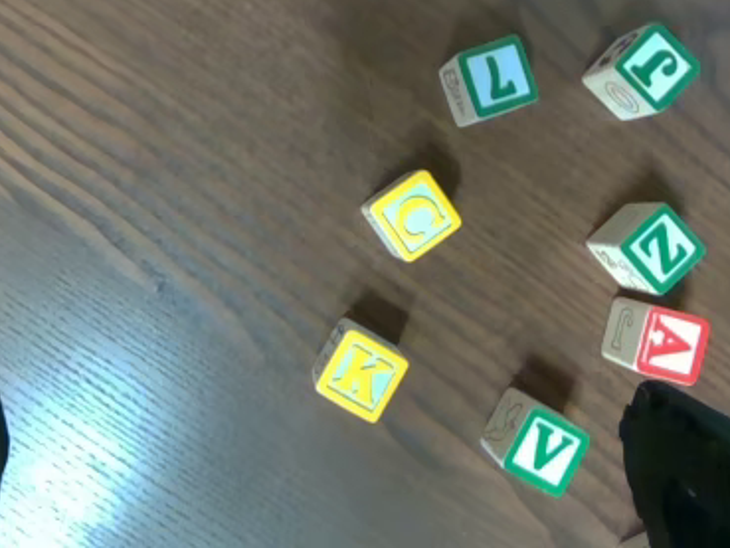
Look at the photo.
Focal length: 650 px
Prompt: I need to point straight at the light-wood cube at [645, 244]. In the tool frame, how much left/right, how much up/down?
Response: It's 14.8cm to the right and 7.2cm down in the gripper's frame.

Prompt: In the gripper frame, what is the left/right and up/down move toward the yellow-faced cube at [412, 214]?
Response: Go 4.4cm to the right and 5.7cm down.

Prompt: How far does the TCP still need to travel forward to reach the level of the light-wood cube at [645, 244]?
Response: Around 17.3cm to go.

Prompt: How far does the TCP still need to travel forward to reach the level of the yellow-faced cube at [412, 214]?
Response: Looks like 17.2cm.

